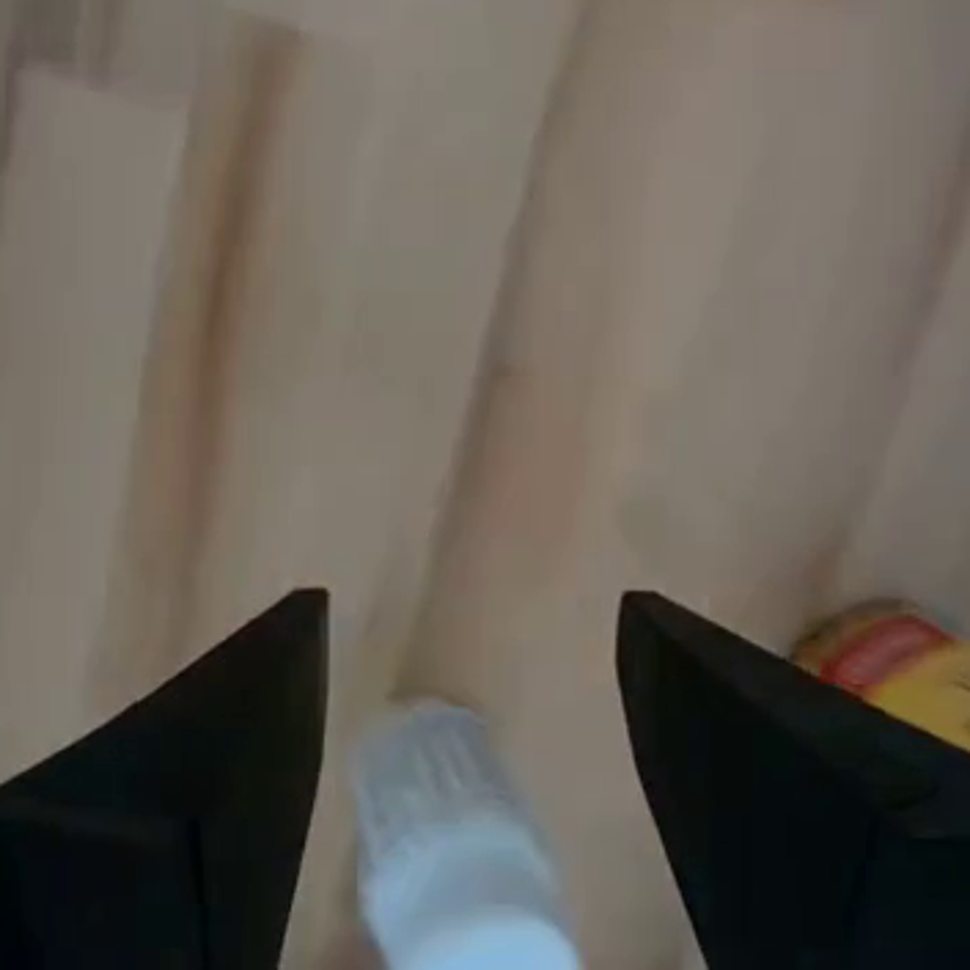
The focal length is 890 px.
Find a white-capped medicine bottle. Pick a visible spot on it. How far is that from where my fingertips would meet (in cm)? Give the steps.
Where the fingertips would meet: pixel (490, 639), depth ≈ 11.0 cm
White-capped medicine bottle: pixel (443, 861), depth ≈ 21.6 cm
Forward = object depth − fingertip depth = 21.6 − 11.0 = 10.6 cm
Right of the fingertips ≈ -0.1 cm
Down from the fingertips ≈ 7.3 cm
Total distance = √(forward² + right² + down²) = √(10.6² + (-0.1)² + 7.3²) = 12.9 cm
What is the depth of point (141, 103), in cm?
22.9
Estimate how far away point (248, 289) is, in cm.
24.5
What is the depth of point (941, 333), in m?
0.282
